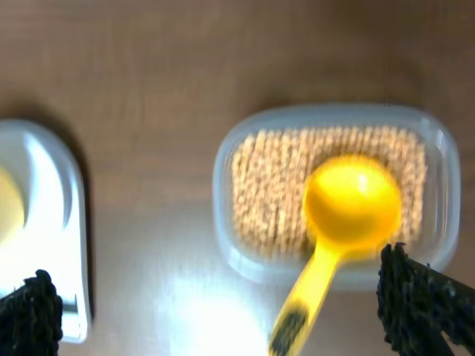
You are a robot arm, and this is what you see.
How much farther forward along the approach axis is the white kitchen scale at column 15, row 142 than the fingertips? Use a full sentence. The approach depth from the fingertips to the white kitchen scale at column 15, row 142 is about 220 millimetres.
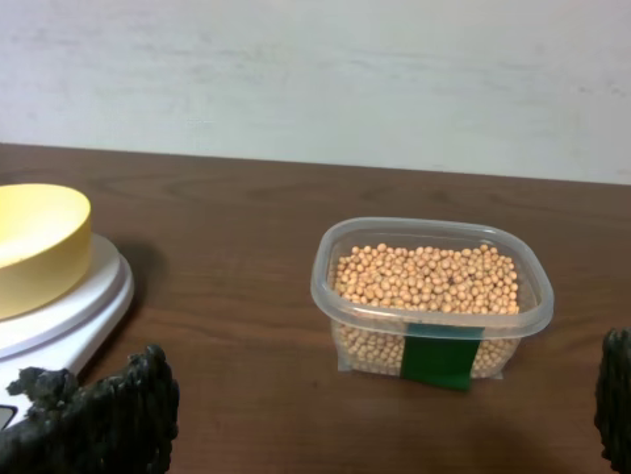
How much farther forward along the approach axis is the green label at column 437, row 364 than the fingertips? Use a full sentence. The approach depth from the fingertips to the green label at column 437, row 364 is about 150 millimetres.
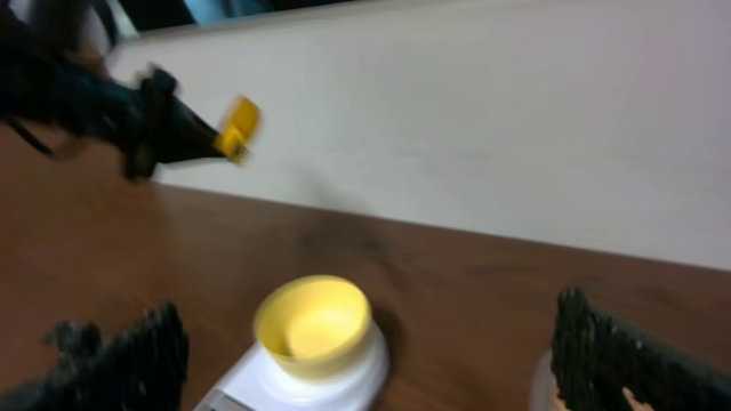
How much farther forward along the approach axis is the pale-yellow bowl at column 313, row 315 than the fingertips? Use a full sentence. The approach depth from the fingertips to the pale-yellow bowl at column 313, row 315 is about 276 millimetres.
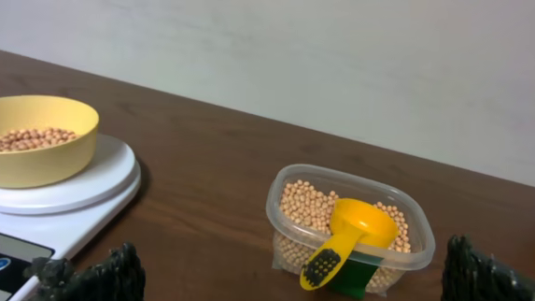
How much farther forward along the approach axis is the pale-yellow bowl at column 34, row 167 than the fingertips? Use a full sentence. The approach depth from the fingertips to the pale-yellow bowl at column 34, row 167 is about 155 millimetres.
